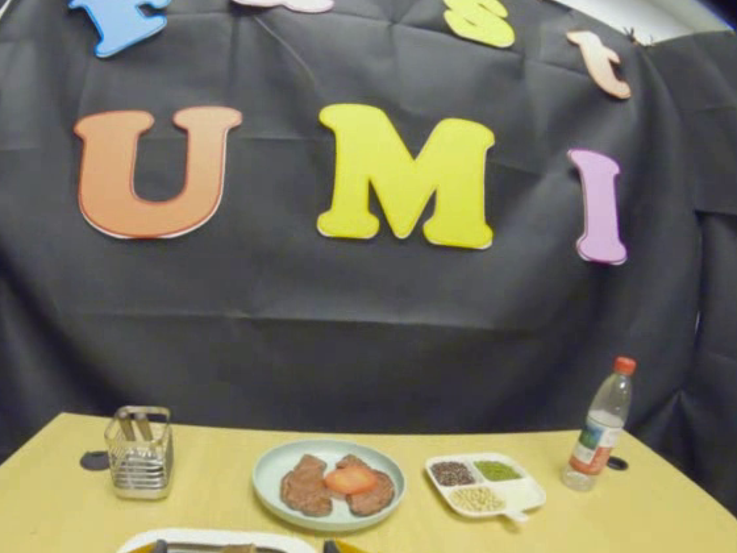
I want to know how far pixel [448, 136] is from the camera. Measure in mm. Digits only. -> 836
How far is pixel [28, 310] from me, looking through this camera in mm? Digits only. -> 612
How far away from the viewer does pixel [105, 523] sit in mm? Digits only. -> 329
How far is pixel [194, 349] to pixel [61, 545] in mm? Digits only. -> 473
